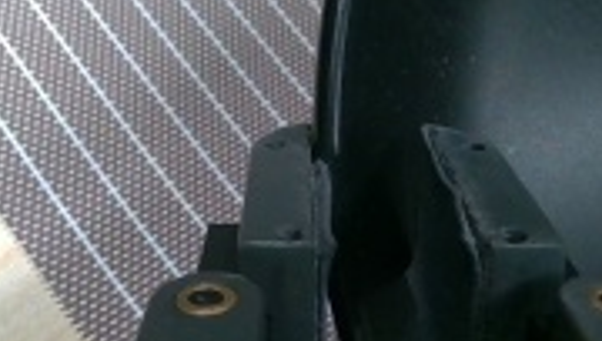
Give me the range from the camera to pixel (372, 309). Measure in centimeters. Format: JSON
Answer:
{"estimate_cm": 10.4}
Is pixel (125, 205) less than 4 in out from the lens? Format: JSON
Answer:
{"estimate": false}
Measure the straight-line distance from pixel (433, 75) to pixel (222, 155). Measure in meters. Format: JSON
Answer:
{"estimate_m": 0.080}
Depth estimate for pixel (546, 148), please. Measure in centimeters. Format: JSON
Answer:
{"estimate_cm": 14.5}
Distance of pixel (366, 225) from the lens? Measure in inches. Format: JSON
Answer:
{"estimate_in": 4.3}
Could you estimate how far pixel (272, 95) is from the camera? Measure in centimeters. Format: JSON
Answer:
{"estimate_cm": 20.8}
